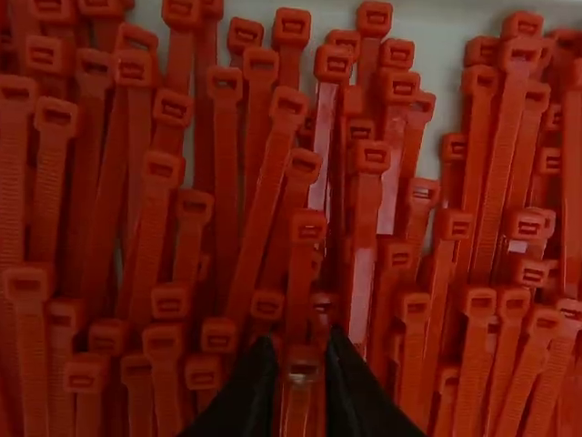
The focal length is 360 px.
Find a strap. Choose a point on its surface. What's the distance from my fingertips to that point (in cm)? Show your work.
Where the fingertips would meet: pixel (300, 350), depth: about 9.5 cm
Strap: pixel (57, 117), depth: about 8.4 cm
Ahead = object depth - fingertip depth = 8.4 - 9.5 = -1.1 cm
Right of the fingertips: about -5.8 cm
Down from the fingertips: about -5.9 cm
Distance = sqrt(ahead^2 + right^2 + down^2) = sqrt((-1.1)^2 + (-5.8)^2 + (-5.9)^2) = 8.3 cm
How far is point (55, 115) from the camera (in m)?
0.08
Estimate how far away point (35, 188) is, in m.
0.09
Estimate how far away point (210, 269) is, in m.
0.10
